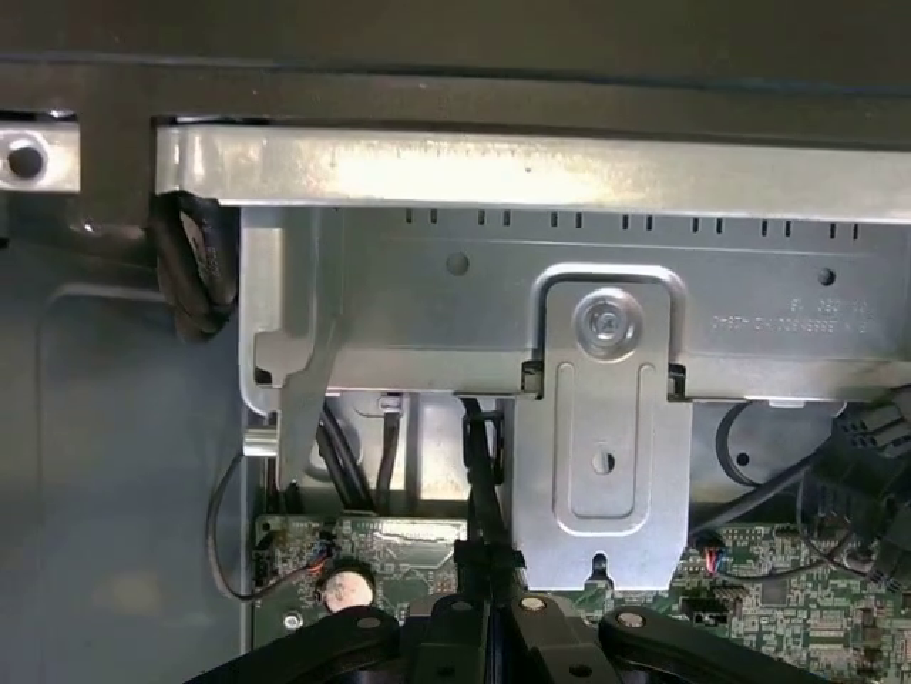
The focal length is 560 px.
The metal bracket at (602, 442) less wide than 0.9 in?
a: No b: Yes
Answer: a
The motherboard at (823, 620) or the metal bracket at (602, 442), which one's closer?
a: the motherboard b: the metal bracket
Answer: b
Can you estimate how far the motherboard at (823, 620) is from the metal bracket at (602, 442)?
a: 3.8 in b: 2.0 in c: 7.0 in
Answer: c
